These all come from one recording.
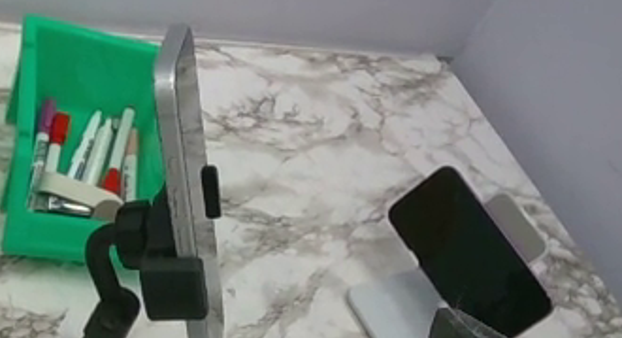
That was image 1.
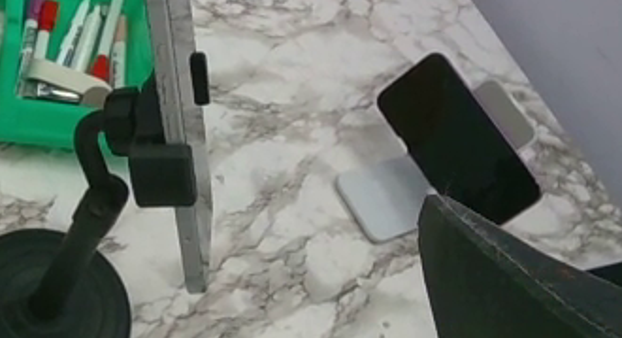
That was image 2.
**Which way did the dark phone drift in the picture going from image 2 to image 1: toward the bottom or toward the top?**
Toward the bottom.

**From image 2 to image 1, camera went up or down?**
Up.

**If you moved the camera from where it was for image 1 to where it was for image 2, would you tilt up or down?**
Down.

